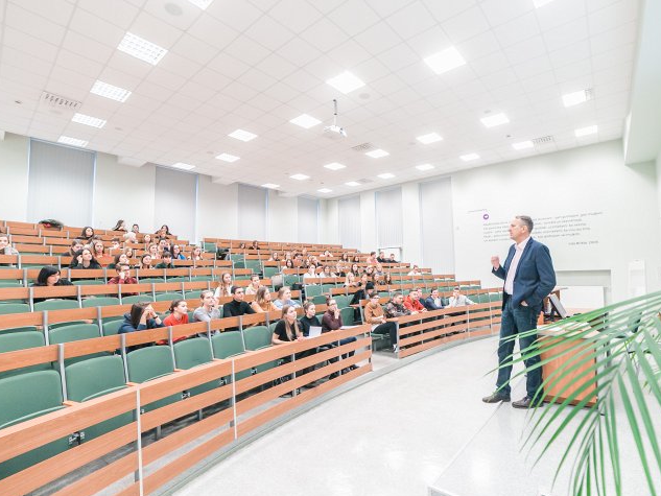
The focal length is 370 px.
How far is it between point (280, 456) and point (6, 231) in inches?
262

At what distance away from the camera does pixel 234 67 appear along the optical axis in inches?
215

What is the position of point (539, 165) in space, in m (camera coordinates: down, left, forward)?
(-2.08, -5.28, 9.06)

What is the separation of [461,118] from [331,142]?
276cm

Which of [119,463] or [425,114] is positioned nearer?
[119,463]

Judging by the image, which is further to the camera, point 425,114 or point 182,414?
point 425,114

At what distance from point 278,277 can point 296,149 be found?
351cm

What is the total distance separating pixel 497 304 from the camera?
278 inches

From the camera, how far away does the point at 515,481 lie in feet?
4.89

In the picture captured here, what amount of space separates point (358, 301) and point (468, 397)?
8.55ft

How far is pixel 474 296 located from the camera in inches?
288

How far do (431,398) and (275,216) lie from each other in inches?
409

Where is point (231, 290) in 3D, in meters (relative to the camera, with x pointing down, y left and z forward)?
(0.55, 1.24, 4.83)

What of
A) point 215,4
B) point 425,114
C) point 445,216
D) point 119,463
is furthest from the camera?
point 445,216

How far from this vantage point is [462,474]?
1582 millimetres

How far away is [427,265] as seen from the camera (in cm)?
1151

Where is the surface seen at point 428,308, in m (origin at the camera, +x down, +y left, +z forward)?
(1.04, -1.70, 6.29)

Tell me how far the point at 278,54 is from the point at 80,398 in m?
4.56

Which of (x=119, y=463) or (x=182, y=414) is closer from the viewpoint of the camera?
(x=119, y=463)

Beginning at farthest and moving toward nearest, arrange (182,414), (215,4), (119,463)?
(215,4) → (182,414) → (119,463)

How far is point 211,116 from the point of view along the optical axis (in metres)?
6.99

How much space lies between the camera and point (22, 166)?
851cm

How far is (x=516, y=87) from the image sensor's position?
19.0 ft
